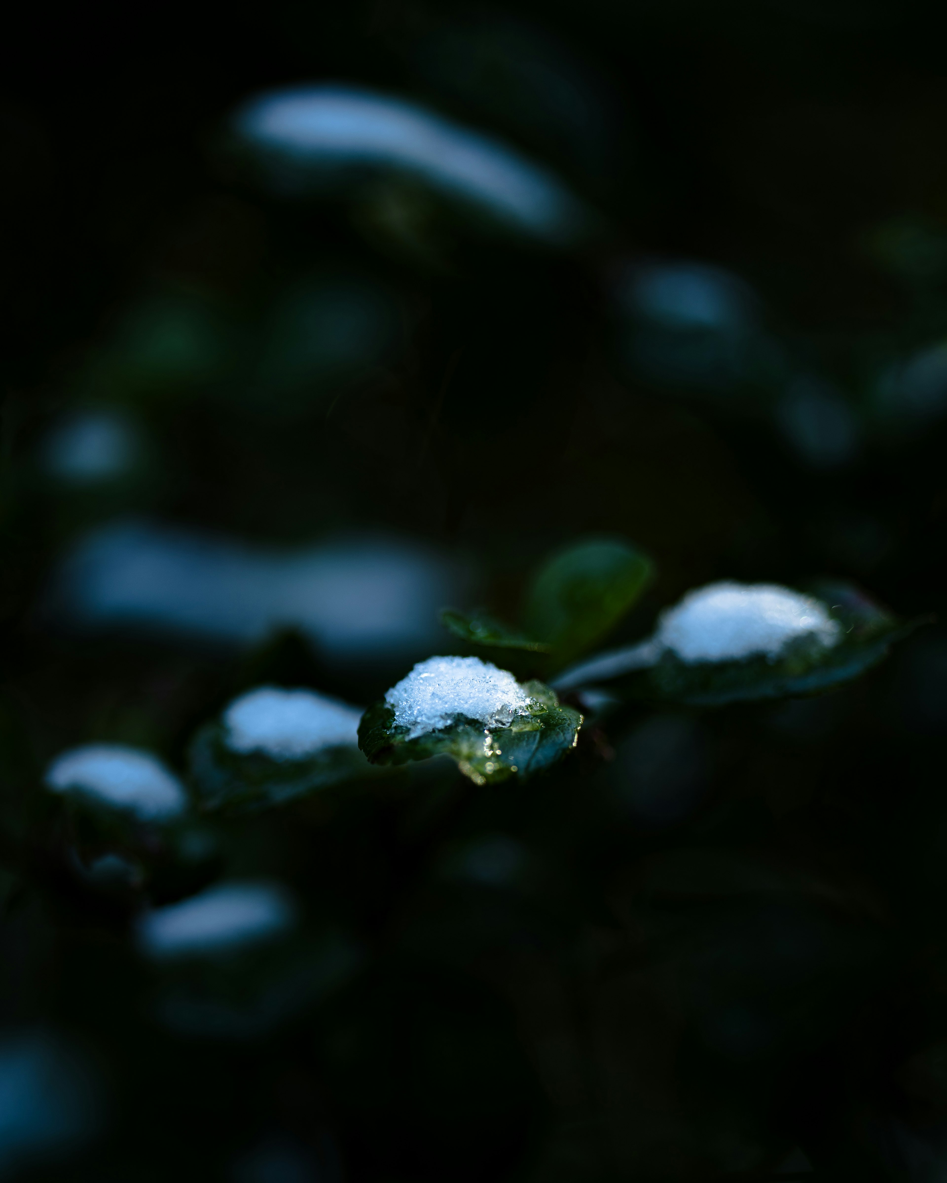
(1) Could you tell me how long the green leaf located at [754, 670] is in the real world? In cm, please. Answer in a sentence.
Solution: From one end to the other, the green leaf located at [754, 670] is roughly 3.6 centimeters.
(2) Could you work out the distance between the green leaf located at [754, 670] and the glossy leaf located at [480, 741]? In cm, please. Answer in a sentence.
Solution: In the real scene, the green leaf located at [754, 670] and the glossy leaf located at [480, 741] are separated by 3.3 centimeters, point to point.
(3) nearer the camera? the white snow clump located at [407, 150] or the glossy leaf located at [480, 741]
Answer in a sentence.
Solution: Comparing the white snow clump located at [407, 150] and the glossy leaf located at [480, 741], the smaller distance from the camera belongs to the glossy leaf.
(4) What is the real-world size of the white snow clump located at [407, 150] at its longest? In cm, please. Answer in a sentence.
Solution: Taking its longest dimension, the white snow clump located at [407, 150] measures about 5.2 centimeters.
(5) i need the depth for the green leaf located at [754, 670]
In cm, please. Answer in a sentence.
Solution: The green leaf located at [754, 670] appears at a camera distance of 15.4 centimeters.
